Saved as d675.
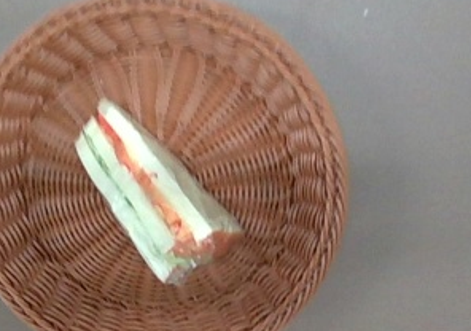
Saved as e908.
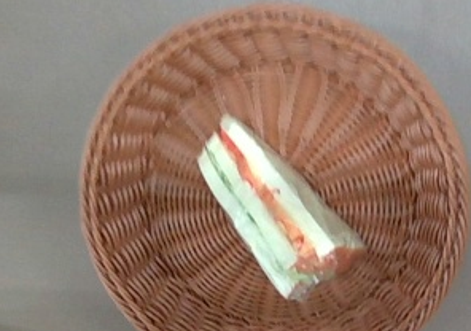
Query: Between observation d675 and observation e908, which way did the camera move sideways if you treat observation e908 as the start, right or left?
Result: Right.
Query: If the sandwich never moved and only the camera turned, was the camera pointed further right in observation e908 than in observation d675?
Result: No.
